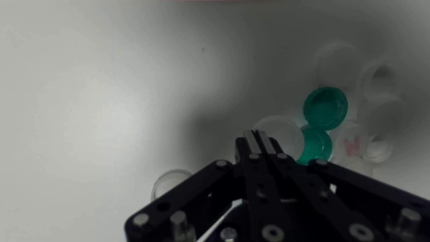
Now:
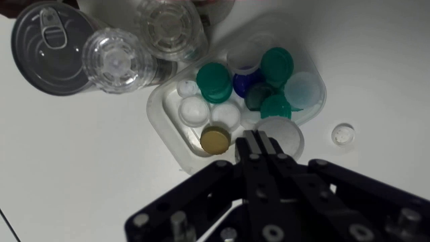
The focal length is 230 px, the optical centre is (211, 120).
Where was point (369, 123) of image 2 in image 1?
out of view
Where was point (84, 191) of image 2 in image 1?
out of view
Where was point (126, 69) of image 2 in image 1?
out of view
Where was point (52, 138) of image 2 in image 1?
out of view
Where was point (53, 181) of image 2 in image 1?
out of view
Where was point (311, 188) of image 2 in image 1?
on the gripper
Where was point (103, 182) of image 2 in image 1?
out of view
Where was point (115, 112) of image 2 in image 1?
out of view
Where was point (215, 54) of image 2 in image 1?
out of view
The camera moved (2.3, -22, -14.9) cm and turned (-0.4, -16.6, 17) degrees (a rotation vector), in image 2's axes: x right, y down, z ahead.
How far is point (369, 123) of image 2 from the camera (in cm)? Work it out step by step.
In image 1: out of view, so can't triangulate
Depth ≈ 29.6 cm
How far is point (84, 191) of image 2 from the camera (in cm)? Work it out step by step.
In image 1: out of view, so can't triangulate
Depth ≈ 33.4 cm
